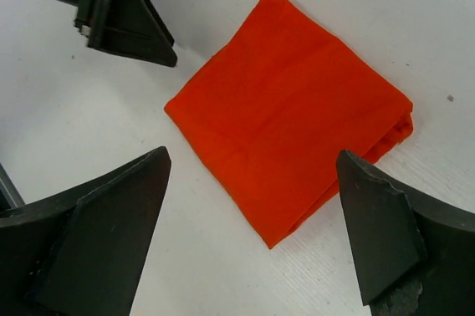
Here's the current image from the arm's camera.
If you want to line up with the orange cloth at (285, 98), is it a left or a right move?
Right, I think.

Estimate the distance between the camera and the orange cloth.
Around 36.3 cm.

